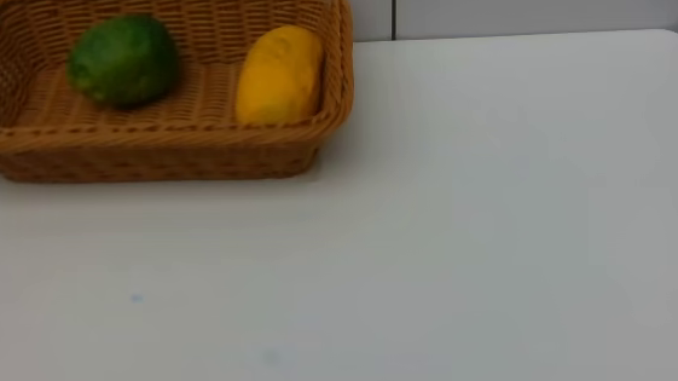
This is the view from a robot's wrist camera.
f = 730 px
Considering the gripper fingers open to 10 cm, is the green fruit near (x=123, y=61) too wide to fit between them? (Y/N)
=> N
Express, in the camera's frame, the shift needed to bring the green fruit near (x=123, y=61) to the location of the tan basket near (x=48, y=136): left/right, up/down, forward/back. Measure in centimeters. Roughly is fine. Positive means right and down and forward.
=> -3, 7, -7
